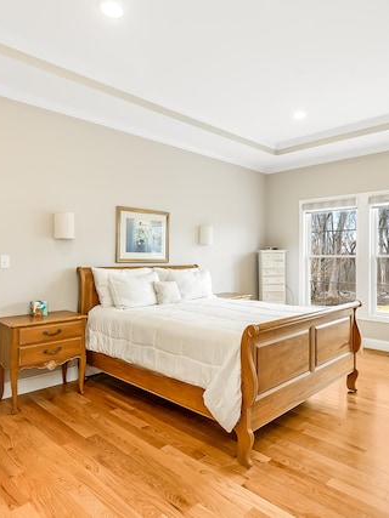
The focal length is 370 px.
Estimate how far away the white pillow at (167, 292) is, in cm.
392.6
